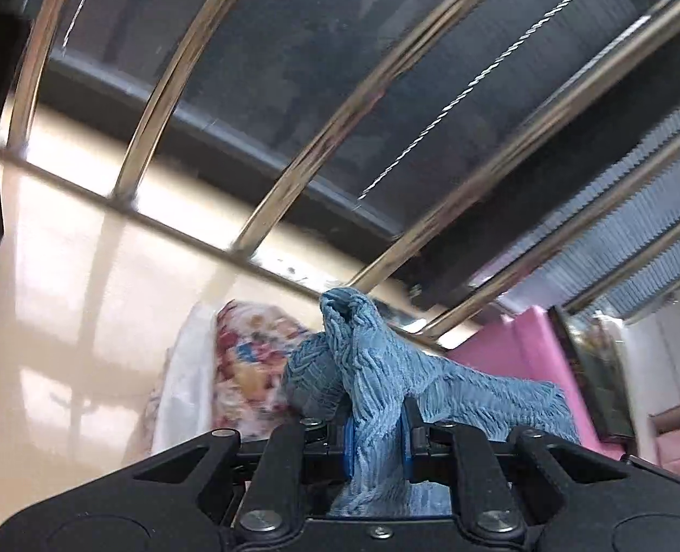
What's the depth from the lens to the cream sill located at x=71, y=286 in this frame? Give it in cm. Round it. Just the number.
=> 25
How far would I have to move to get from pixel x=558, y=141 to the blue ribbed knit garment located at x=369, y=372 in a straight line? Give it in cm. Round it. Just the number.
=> 39
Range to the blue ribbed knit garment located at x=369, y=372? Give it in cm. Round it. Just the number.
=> 13
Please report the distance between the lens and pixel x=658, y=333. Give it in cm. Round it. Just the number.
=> 42
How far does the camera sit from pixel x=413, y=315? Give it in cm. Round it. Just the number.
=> 51
